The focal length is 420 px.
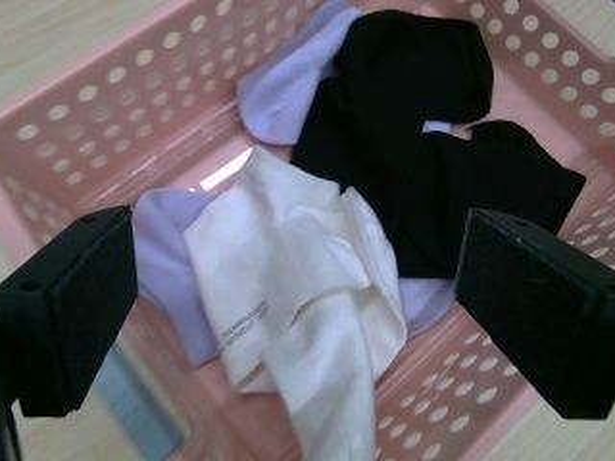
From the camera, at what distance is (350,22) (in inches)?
9.72

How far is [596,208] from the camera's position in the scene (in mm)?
252

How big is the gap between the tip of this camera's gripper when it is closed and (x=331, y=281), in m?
0.09

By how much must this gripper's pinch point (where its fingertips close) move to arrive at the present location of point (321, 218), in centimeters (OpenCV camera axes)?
(0.8, -0.9, 10.8)

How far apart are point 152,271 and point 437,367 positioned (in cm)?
15.3

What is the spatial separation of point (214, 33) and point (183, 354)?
0.16 m

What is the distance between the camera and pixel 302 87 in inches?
9.54

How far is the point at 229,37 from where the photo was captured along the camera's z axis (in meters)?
0.21

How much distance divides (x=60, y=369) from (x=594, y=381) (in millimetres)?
92

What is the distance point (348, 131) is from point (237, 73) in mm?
74

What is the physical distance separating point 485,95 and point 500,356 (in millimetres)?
162

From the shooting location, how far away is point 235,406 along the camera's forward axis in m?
0.21

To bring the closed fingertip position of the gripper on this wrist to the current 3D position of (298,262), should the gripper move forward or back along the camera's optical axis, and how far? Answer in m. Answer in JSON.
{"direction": "forward", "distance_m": 0.099}

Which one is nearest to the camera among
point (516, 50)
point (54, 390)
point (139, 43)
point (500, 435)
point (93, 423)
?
point (54, 390)

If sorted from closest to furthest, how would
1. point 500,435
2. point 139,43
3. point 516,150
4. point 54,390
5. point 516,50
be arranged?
point 54,390
point 500,435
point 139,43
point 516,150
point 516,50

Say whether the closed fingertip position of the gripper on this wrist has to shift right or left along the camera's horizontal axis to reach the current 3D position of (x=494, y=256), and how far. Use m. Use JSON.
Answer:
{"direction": "right", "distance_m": 0.041}

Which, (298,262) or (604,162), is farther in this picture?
(604,162)

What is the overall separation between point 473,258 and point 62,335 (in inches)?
3.48

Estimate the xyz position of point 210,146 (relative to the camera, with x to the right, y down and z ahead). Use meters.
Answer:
(-0.058, -0.050, 0.245)

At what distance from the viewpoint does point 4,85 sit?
243 mm

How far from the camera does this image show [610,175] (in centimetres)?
27.2

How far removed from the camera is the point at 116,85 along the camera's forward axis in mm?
183

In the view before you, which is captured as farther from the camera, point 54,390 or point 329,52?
point 329,52

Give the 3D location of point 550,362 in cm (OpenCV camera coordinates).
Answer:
(4.4, 2.4, 8.0)

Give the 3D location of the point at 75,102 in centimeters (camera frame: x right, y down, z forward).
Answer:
(-10.2, -5.6, 17.4)

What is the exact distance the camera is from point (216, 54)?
0.715ft

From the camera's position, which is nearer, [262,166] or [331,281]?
[331,281]
